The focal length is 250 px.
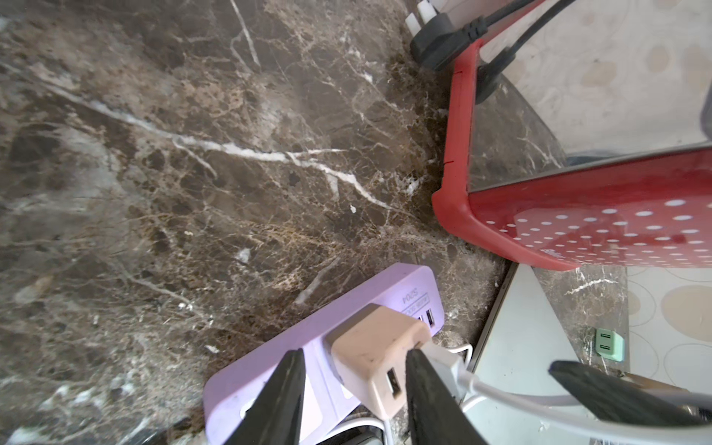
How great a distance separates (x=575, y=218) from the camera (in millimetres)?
164

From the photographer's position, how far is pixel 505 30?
0.688 ft

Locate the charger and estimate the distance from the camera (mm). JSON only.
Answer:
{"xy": [375, 366], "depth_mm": 106}

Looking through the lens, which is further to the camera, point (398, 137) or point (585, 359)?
point (585, 359)

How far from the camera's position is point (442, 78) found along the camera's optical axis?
0.261 m

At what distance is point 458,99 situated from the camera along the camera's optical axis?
22.2cm

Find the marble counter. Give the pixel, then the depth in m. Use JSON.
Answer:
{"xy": [193, 154], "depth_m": 0.140}

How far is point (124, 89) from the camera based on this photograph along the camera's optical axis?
12.5 cm

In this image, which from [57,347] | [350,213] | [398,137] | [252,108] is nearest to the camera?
[57,347]

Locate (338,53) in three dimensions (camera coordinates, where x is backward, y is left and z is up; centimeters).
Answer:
(-19.5, 1.1, 12.3)

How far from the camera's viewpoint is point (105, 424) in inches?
4.48

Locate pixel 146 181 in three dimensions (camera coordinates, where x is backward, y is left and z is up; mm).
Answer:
(-128, 106, 19)

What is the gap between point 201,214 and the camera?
139mm

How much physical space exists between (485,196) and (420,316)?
10.0 cm

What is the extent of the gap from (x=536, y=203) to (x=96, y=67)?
0.852 feet

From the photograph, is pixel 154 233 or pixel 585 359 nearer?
pixel 154 233

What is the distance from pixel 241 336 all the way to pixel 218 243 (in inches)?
2.08

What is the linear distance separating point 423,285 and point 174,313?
0.155 m

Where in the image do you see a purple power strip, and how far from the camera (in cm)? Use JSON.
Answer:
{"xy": [366, 293], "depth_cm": 17.1}

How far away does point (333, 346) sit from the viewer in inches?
4.99
